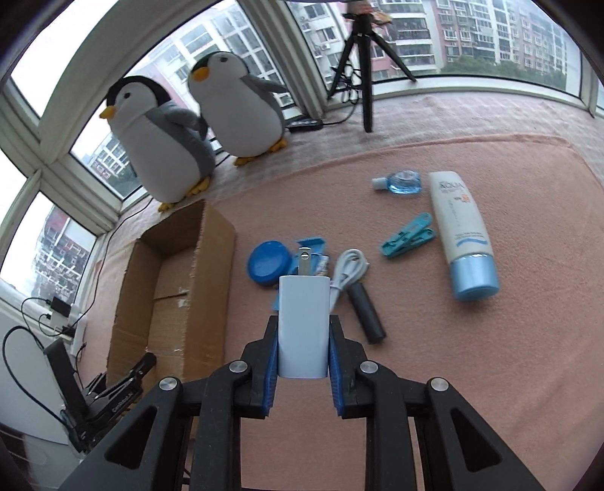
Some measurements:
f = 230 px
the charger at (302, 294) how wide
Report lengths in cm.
Approximately 2.3 centimetres.

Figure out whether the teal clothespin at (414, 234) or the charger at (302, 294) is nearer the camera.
Should be the charger.

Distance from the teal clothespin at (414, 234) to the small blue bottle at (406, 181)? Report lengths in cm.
I get 7.2 centimetres.

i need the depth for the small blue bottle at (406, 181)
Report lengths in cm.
It's 22.3 centimetres away.

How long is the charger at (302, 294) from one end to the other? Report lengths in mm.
I'd guess 63 millimetres.

